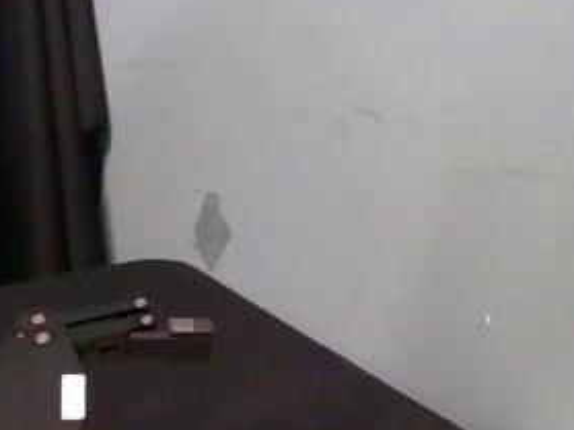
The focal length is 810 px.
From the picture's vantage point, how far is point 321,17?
561mm

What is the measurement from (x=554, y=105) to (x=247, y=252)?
0.325 m

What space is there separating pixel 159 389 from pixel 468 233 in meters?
0.227

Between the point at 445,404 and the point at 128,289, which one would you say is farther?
the point at 128,289

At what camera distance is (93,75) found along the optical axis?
0.863 m

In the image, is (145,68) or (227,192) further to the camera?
(145,68)

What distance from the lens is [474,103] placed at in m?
0.463

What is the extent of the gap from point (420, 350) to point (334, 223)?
114 millimetres

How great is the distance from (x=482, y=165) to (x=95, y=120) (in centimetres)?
51.8

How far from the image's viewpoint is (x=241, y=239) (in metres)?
0.691

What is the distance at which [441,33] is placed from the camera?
1.565 feet

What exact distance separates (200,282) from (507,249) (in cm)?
33.4

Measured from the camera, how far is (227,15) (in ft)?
2.156

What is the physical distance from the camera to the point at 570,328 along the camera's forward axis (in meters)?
0.426

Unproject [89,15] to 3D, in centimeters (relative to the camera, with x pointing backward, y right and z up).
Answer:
(-85.5, -20.5, 20.5)

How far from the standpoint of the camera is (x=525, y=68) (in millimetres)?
433

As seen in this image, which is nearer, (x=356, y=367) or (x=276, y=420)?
(x=276, y=420)

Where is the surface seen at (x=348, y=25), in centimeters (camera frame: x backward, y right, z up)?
(-54.1, 4.0, 12.2)

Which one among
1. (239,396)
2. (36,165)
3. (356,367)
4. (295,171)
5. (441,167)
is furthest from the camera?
(36,165)

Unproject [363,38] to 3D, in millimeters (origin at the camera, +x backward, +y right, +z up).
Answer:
(-531, 48, 112)

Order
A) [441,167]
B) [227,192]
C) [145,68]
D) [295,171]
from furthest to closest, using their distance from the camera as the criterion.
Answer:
[145,68], [227,192], [295,171], [441,167]

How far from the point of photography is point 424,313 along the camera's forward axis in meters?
0.516

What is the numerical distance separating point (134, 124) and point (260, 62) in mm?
242
